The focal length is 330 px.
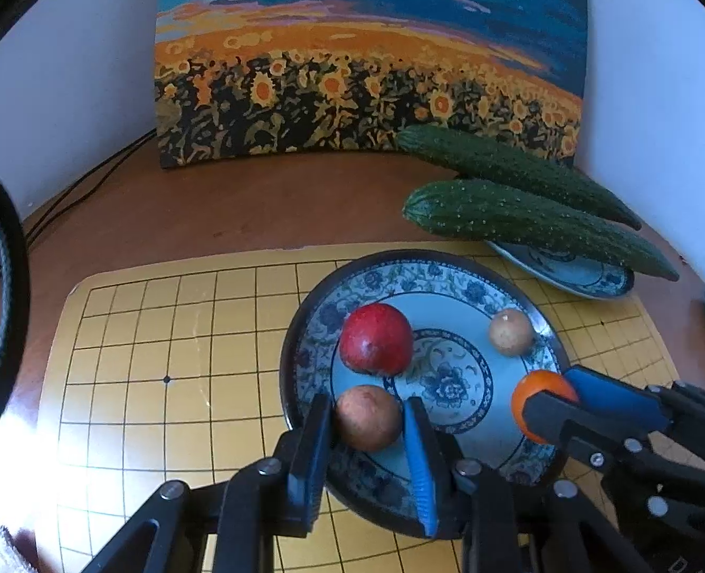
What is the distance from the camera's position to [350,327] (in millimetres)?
130

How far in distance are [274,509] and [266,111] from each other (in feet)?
0.97

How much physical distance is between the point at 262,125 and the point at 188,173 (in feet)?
0.26

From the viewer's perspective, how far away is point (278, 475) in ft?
0.23

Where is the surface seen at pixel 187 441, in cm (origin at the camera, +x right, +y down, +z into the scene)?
(-7.4, 6.6, 11.6)

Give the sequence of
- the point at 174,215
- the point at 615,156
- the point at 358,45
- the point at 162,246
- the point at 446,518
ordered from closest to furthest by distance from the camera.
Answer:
the point at 446,518 → the point at 162,246 → the point at 174,215 → the point at 358,45 → the point at 615,156

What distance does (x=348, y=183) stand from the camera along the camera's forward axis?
259 mm

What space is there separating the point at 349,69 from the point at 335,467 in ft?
1.00

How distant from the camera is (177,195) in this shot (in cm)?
23.5

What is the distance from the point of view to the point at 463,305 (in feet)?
0.58

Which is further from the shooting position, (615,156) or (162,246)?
(615,156)

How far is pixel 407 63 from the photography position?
0.26 m

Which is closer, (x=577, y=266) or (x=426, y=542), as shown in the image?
(x=426, y=542)

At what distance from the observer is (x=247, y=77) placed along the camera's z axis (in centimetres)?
23.4

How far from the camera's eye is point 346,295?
6.50 inches

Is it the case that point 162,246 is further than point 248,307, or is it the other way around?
point 162,246

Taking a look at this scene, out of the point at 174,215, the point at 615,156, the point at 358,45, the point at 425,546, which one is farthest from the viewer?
the point at 615,156

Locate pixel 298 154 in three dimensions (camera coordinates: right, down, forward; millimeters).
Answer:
(-51, -125, 285)

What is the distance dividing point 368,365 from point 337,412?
0.02m

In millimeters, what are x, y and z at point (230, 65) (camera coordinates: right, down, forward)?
(-109, -200, 224)

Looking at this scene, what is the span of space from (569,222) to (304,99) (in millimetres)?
239

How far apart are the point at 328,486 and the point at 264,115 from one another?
0.941ft

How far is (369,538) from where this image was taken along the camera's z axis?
0.10 meters
